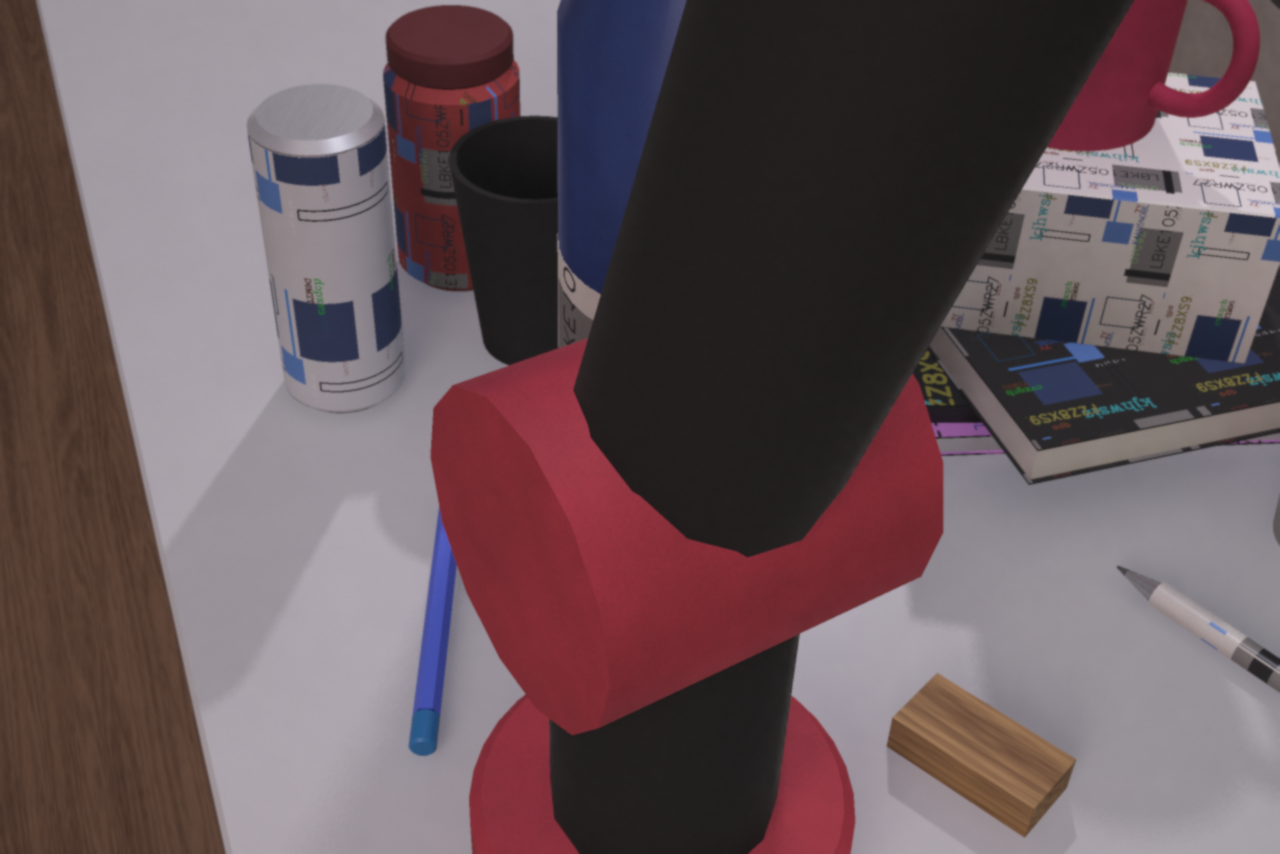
(1) What's the camera's distance to the jar at (429, 114)?
Solution: It's 27.0 inches away.
(2) What's the camera's distance to the spot at (903, 753)?
Solution: It's 21.5 inches away.
(3) What's the camera's distance to the spot at (782, 275)?
Solution: It's 11.2 inches away.
(4) What's the camera's distance to the spot at (560, 782)?
Solution: It's 18.3 inches away.
(5) What's the camera's distance to the block at (980, 754)?
Solution: It's 20.8 inches away.
(6) What's the camera's distance to the can at (329, 244)?
Solution: It's 24.4 inches away.
(7) How far is the spot at (306, 169) from where the picture was taken?
Solution: The spot at (306, 169) sits about 23.5 inches away.
